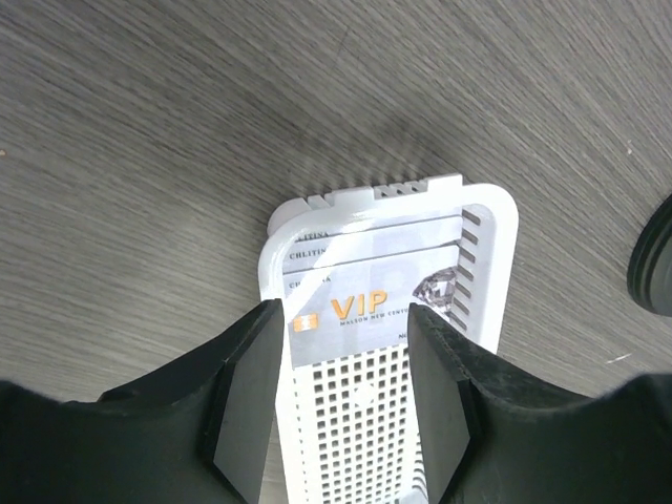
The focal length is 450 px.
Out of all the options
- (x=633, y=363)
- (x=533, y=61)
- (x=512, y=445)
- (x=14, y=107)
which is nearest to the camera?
(x=512, y=445)

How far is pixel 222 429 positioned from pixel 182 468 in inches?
0.66

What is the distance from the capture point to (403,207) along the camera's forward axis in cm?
16.3

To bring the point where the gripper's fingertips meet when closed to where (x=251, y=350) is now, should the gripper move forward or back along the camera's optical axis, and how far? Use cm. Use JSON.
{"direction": "back", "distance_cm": 4.8}

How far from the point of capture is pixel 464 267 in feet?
0.701

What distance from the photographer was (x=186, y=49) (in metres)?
0.155

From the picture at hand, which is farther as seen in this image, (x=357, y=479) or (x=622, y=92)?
(x=357, y=479)

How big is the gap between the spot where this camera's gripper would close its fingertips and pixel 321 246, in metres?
0.049

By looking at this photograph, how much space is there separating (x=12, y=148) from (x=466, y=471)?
16.7 cm

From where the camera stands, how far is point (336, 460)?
0.913 feet

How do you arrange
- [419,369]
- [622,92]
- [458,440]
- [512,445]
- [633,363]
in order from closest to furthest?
[512,445] → [458,440] → [419,369] → [622,92] → [633,363]

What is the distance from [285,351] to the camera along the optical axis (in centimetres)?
18.8

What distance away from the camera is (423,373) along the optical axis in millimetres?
113

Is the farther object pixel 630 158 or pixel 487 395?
pixel 630 158

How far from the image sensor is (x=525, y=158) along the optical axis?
0.221 meters

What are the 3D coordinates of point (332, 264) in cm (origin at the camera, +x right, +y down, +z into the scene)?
(-0.1, 0.5, 19.9)

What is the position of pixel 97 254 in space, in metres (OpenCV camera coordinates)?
(-0.092, 0.001, 0.178)

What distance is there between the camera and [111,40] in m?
0.147

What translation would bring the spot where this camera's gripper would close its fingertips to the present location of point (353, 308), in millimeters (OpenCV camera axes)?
(6, 8, 68)

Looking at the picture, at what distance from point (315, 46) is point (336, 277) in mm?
95

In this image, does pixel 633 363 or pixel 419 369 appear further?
pixel 633 363

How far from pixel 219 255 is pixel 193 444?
135 mm

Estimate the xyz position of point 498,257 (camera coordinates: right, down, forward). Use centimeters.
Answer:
(6.9, 0.2, 19.1)

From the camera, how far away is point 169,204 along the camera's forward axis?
17.8 centimetres

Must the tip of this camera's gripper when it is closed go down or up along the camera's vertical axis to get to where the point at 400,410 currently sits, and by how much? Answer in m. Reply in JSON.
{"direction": "down", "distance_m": 0.079}

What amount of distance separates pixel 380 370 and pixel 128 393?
197mm

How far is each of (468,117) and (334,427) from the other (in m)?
0.185
